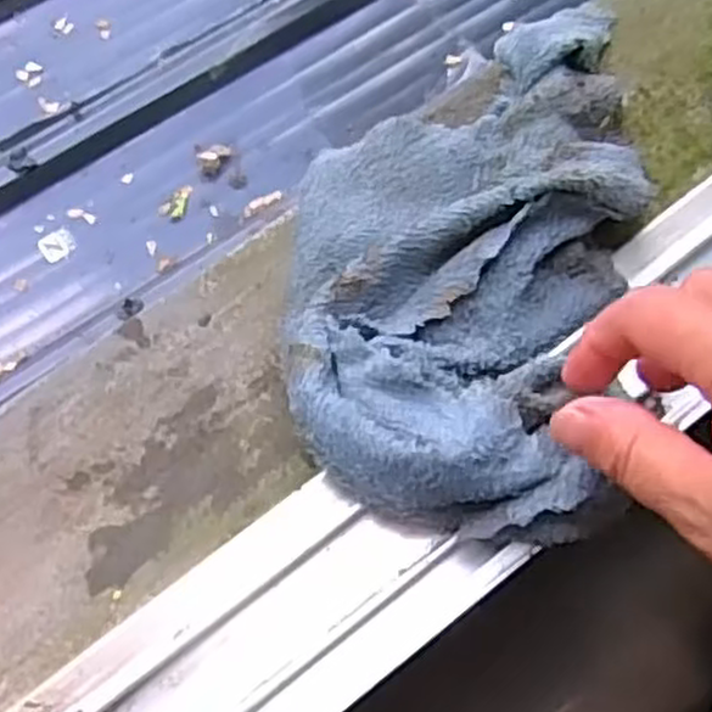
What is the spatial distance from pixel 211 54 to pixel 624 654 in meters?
0.83

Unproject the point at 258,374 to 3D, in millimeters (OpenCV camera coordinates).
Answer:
(-39, 7, 357)

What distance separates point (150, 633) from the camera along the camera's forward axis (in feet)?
1.05

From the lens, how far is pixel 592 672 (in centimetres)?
107.6

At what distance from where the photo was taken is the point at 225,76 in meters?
1.02

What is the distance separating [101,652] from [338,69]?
2.711ft

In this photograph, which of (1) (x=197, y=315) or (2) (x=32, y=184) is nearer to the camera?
(1) (x=197, y=315)

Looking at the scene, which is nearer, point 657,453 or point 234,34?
point 657,453

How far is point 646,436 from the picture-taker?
0.828ft

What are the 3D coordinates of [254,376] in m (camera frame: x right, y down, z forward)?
(-0.040, 0.008, 0.357)

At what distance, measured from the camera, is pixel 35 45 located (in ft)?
3.33

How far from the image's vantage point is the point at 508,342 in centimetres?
33.4

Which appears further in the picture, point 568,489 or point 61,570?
point 61,570

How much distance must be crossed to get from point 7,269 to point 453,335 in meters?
0.71

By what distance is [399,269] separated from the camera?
0.34 meters

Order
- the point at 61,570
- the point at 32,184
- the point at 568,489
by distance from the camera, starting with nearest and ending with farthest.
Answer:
1. the point at 568,489
2. the point at 61,570
3. the point at 32,184

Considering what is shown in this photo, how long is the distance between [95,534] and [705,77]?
0.32 m

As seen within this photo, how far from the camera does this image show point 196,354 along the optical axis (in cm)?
35.8

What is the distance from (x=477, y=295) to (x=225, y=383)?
0.10 metres

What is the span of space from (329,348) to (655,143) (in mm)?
173

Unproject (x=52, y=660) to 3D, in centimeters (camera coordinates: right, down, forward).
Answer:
(-10.8, 10.8, 32.2)

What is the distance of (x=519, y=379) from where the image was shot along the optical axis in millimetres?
310

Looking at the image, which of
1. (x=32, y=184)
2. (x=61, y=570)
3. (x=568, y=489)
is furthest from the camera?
(x=32, y=184)
